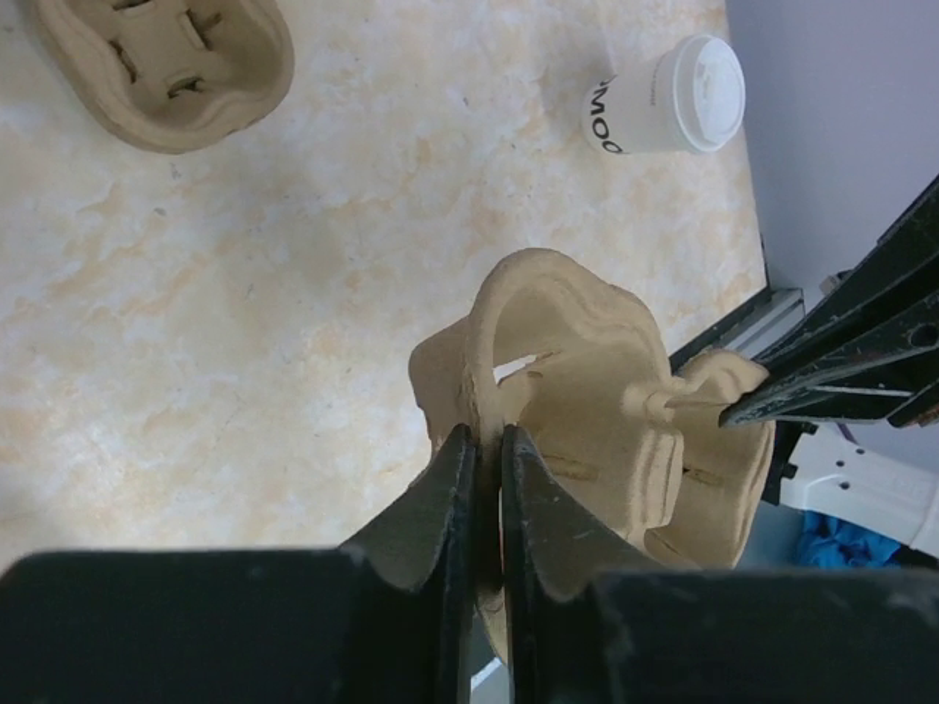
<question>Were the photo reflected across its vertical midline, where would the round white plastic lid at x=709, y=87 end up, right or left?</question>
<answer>Left.</answer>
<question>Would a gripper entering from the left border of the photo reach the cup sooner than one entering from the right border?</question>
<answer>No.</answer>
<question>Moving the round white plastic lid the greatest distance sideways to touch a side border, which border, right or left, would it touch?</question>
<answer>Left.</answer>
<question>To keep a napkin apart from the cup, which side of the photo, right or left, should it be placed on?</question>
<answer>Left.</answer>
